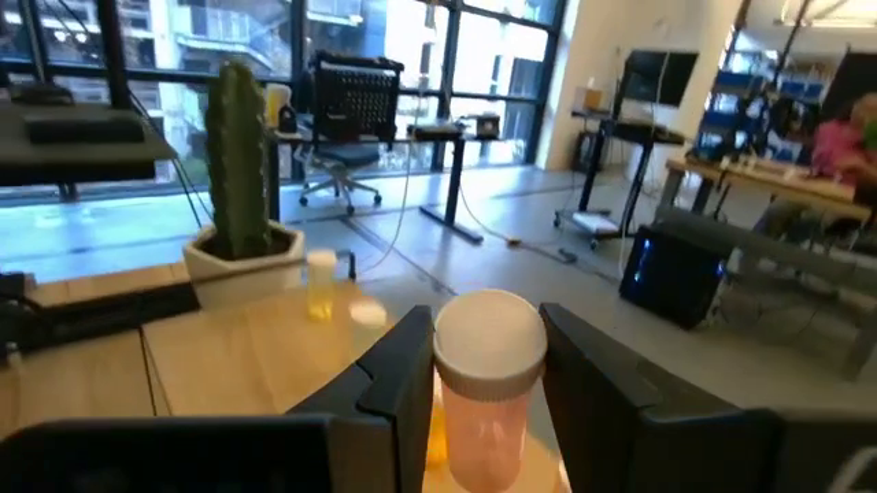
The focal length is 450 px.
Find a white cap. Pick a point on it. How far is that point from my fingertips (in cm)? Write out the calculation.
Where the fingertips would meet: pixel (490, 322), depth ≈ 10.9 cm
White cap: pixel (491, 343), depth ≈ 9.5 cm
Forward = object depth - fingertip depth = 9.5 - 10.9 = -1.4 cm
Right of the fingertips ≈ -0.1 cm
Down from the fingertips ≈ 0.2 cm
Distance = √(forward² + right² + down²) = √((-1.4)² + (-0.1)² + 0.2²) = 1.4 cm
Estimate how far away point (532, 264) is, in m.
3.066
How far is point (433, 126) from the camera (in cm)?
287.5
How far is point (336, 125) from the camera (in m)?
2.292
